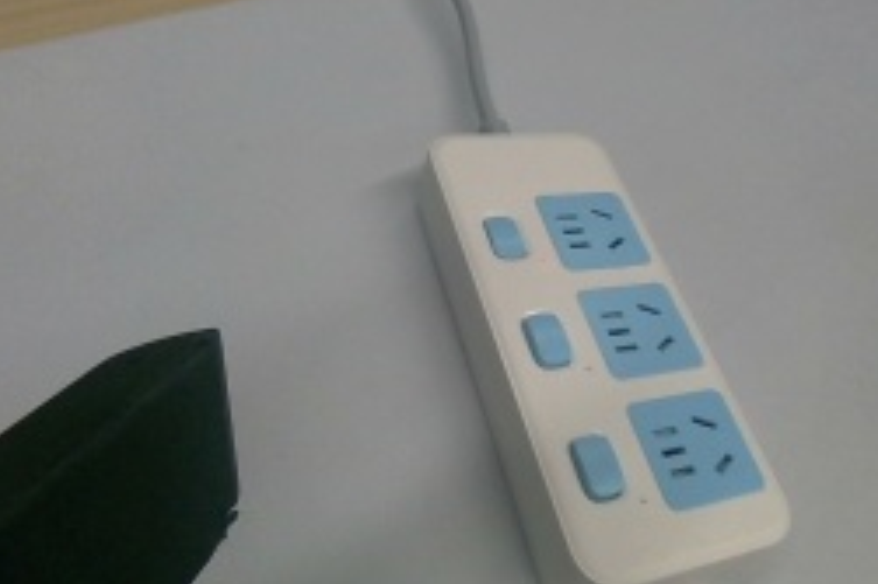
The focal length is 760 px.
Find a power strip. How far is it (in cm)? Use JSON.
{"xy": [648, 494], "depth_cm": 20.7}
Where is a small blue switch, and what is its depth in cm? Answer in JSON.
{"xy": [596, 463], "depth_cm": 20.7}
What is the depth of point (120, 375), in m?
0.075
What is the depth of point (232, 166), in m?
0.274
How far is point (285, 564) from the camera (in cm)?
19.8
